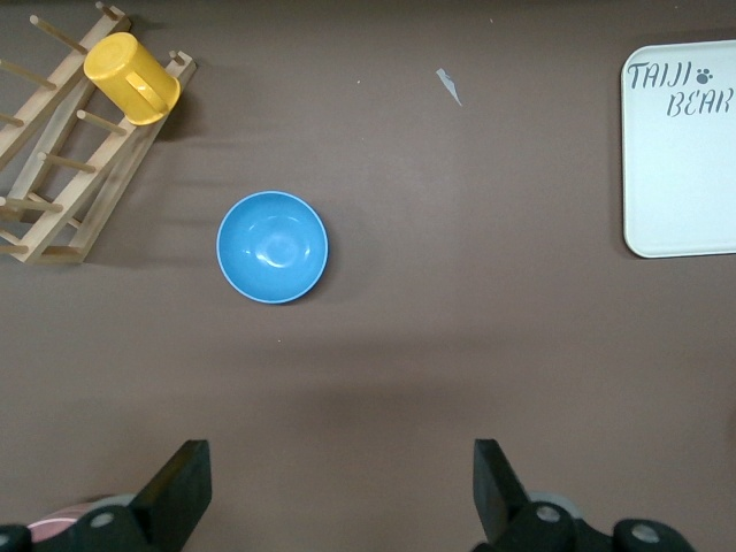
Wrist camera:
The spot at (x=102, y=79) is 11.3 cm above the table.
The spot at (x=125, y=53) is 11.0 cm above the table.
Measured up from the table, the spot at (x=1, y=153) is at 8.2 cm.
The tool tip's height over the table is 42.2 cm.
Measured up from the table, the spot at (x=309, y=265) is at 1.8 cm.
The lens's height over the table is 58.2 cm.
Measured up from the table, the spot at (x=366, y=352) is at 0.0 cm.
